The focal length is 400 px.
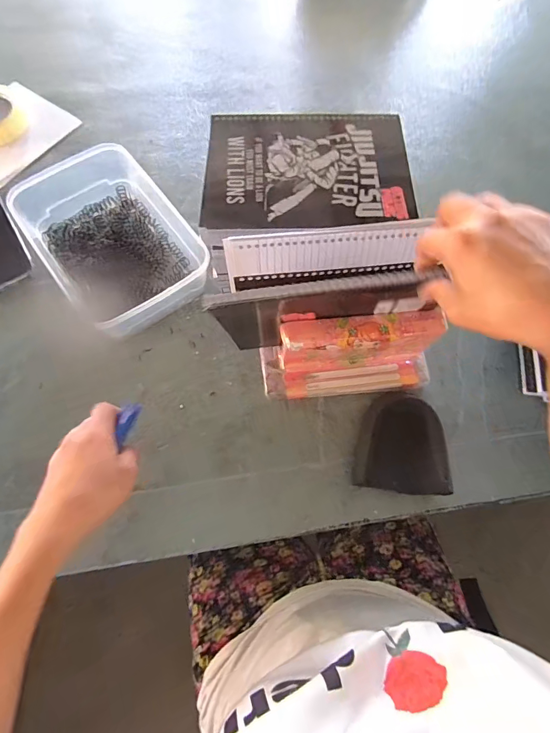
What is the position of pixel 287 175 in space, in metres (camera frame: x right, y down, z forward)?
(0.012, -0.185, 0.389)

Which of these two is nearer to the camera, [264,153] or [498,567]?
[264,153]

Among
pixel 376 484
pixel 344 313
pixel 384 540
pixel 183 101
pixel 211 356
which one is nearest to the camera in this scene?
pixel 344 313

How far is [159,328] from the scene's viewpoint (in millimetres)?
492

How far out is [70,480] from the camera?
0.32m

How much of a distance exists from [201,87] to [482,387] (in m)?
0.62

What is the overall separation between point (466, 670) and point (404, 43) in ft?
2.88

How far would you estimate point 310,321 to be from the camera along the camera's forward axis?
1.200 feet

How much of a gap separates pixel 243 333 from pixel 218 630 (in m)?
0.38

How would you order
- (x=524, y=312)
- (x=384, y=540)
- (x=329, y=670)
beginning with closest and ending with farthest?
(x=524, y=312), (x=329, y=670), (x=384, y=540)

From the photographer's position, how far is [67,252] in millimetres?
497

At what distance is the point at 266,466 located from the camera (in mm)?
436

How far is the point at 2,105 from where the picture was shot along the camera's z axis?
618 millimetres

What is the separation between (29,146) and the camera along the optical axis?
1.965ft

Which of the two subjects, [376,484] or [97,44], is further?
[97,44]

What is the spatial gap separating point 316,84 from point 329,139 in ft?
1.17

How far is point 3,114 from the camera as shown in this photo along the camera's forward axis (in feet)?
2.01

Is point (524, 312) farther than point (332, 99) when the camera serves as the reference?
No

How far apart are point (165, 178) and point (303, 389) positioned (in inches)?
14.72

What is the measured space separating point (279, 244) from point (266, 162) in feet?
0.40

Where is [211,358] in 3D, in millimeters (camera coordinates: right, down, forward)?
(-76, -10, 480)

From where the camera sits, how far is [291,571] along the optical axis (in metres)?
0.55

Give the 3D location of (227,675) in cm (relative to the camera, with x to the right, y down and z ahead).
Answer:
(-5.4, 35.7, 46.3)
